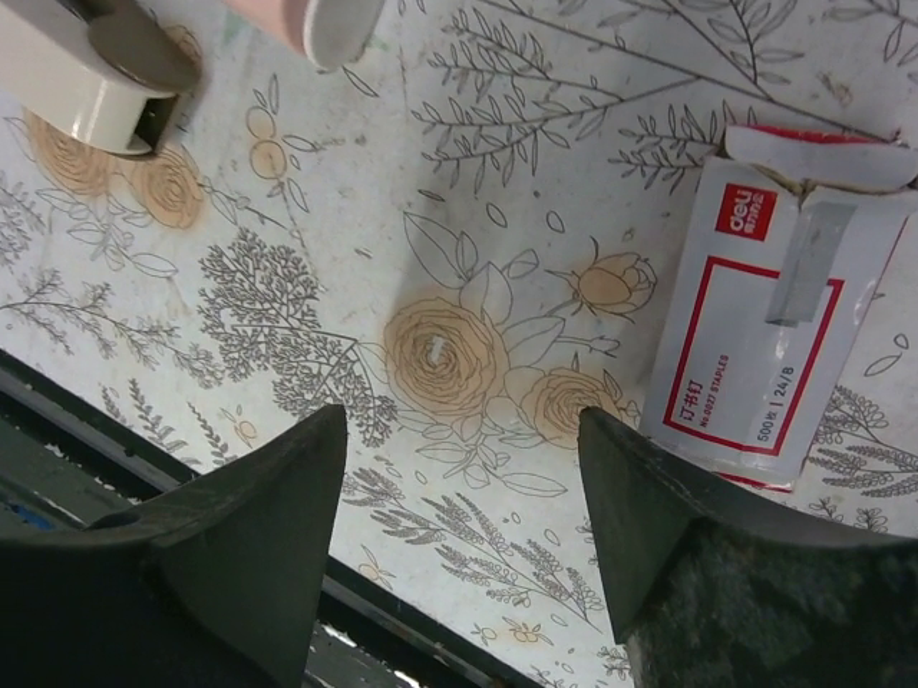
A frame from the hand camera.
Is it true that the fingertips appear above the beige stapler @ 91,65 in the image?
no

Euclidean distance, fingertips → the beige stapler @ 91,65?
around 0.13 metres

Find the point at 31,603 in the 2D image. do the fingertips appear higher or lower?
higher

